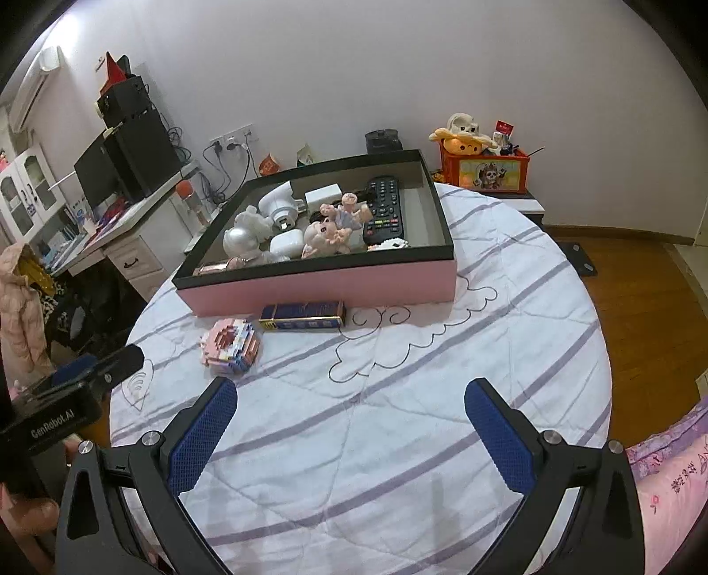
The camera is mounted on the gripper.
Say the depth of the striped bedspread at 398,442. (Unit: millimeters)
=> 160 mm
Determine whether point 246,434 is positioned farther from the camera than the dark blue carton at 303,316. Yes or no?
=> no
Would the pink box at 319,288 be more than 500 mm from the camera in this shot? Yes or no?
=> no
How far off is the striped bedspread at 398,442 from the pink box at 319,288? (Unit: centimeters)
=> 13.9 cm
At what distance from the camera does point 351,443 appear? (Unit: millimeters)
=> 167 mm
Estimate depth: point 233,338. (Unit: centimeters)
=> 23.0 cm
